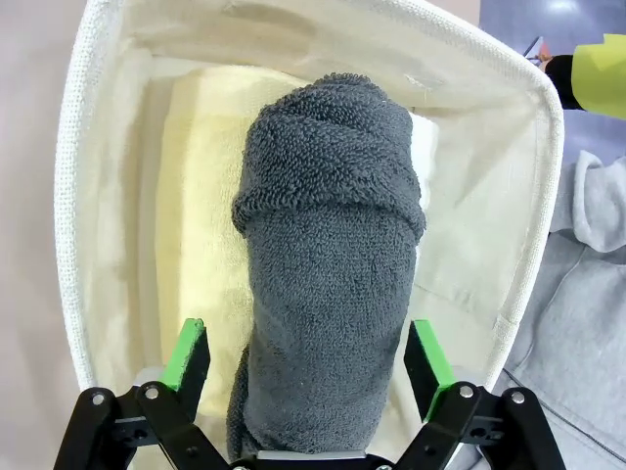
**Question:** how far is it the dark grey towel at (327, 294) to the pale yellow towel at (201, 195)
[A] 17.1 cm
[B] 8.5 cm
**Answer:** [B] 8.5 cm

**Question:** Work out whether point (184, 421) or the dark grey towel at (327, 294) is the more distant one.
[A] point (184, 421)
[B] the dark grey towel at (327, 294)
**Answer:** [B] the dark grey towel at (327, 294)

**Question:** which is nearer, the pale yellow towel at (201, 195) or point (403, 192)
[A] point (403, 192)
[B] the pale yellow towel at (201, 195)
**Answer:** [A] point (403, 192)

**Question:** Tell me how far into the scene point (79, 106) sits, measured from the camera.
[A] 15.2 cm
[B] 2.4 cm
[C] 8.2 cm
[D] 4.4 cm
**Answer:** [C] 8.2 cm

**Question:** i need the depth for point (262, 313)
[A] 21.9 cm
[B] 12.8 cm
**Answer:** [B] 12.8 cm

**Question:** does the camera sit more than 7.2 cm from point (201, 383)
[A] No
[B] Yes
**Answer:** [B] Yes

